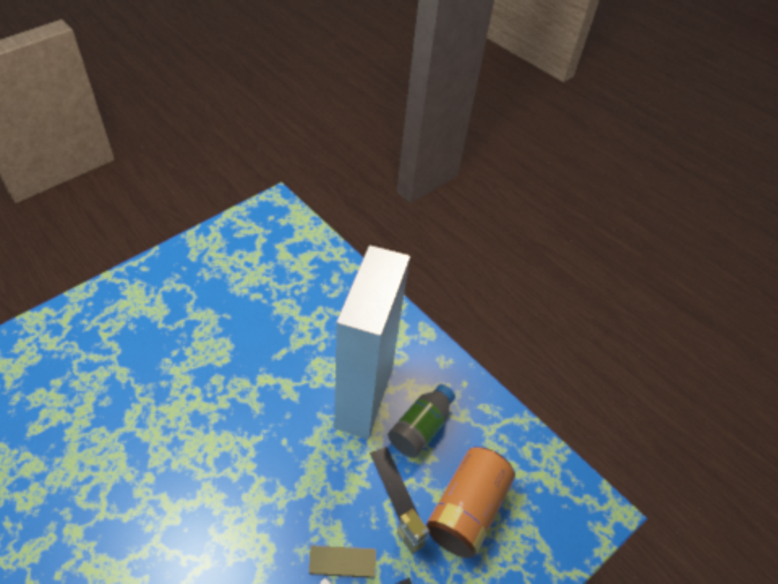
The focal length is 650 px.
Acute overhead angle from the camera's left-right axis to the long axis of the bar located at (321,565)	0°
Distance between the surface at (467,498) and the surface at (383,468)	0.130 m
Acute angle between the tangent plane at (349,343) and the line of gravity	0°
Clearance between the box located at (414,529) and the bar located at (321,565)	0.035 m
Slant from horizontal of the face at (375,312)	0°
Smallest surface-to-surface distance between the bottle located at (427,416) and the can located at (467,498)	0.048 m
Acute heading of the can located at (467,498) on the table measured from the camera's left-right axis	60°
